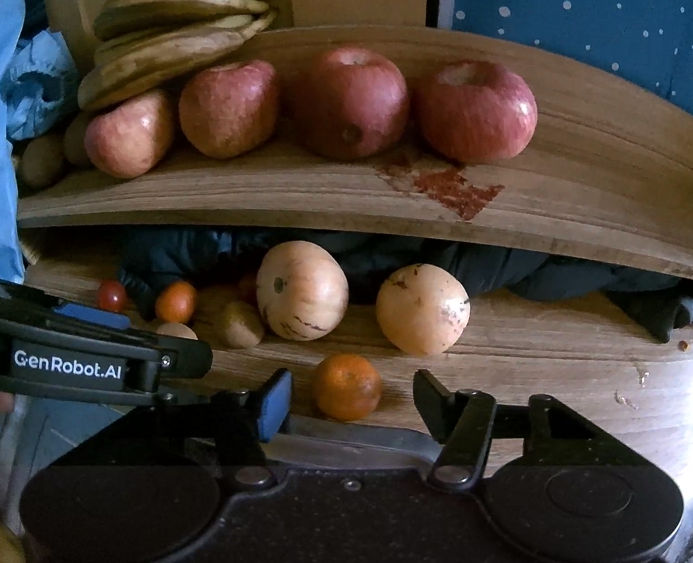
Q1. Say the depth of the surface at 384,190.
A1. 16.2 cm

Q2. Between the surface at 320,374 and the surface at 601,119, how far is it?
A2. 24.8 cm

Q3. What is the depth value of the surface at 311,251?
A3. 16.4 cm

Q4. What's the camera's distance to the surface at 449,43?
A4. 16.4 cm

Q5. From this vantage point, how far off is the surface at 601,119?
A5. 16.9 cm

